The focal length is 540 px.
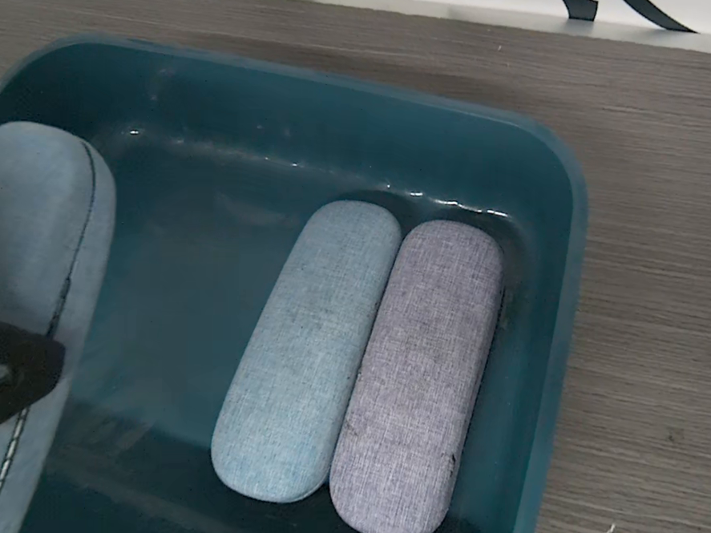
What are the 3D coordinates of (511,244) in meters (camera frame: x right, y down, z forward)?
(0.094, -0.012, 0.312)

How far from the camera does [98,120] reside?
15.32 inches

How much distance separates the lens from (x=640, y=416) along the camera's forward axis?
10.73 inches

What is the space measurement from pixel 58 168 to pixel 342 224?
0.139 metres

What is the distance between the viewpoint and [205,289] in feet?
1.156

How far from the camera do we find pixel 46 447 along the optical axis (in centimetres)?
19.0

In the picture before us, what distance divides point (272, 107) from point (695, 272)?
0.272 m

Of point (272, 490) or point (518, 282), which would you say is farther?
point (518, 282)

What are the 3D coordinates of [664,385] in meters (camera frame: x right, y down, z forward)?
(0.171, 0.062, 0.275)

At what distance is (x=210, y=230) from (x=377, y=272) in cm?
13.4

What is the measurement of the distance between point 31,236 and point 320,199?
0.184m

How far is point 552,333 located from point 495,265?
5.7cm

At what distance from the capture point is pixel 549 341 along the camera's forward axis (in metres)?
0.236

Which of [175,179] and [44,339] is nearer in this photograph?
[44,339]

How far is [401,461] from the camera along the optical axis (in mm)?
249

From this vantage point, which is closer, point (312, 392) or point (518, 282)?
point (312, 392)

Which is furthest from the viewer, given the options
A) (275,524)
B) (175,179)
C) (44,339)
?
(175,179)

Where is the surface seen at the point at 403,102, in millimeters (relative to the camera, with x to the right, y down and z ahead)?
(27, -83, 292)

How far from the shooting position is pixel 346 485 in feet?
0.829

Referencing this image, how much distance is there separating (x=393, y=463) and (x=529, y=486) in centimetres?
6.6

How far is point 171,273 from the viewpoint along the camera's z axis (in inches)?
14.26

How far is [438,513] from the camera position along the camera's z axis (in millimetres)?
242

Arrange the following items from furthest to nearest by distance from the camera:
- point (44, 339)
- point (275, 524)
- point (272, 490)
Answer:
point (275, 524), point (272, 490), point (44, 339)
